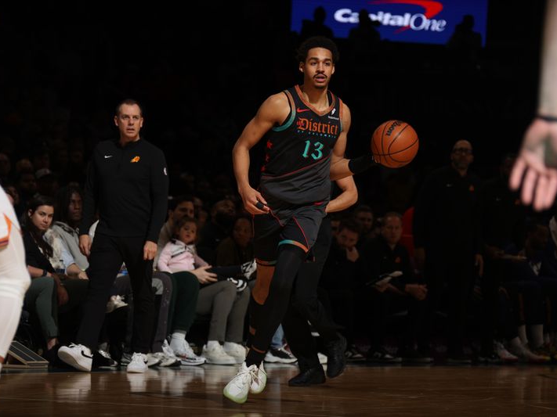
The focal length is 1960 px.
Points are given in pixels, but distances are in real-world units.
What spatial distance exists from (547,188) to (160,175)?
8.60 meters

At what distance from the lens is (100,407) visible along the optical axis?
29.5 ft

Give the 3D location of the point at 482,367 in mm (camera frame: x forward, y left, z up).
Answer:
(15421, -1602, -1251)

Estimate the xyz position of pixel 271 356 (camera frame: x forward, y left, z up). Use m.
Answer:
(15.75, 0.06, -1.19)

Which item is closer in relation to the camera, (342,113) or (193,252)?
(342,113)

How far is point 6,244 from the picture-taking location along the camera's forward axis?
6805mm

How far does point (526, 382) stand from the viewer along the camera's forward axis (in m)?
12.8

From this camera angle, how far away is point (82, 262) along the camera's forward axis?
49.5 feet

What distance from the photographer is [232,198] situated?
17.7 metres

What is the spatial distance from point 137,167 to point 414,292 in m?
4.41

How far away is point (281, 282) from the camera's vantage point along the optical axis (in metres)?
9.78

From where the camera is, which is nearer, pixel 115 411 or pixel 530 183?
pixel 530 183

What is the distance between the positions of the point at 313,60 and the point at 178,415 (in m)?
2.65

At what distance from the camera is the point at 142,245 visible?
13086 mm

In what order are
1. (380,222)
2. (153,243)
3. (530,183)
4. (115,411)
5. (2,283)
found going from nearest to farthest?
(530,183)
(2,283)
(115,411)
(153,243)
(380,222)

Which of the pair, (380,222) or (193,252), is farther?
(380,222)

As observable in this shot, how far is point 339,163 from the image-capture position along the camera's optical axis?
1096cm

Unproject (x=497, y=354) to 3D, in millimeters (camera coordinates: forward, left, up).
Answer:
(17124, -1916, -1280)

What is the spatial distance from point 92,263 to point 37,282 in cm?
60

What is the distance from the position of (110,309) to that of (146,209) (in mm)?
1227

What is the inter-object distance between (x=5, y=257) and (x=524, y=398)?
4488 millimetres

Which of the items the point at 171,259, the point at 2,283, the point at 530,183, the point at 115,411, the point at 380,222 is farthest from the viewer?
the point at 380,222

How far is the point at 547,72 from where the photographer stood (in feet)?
16.2
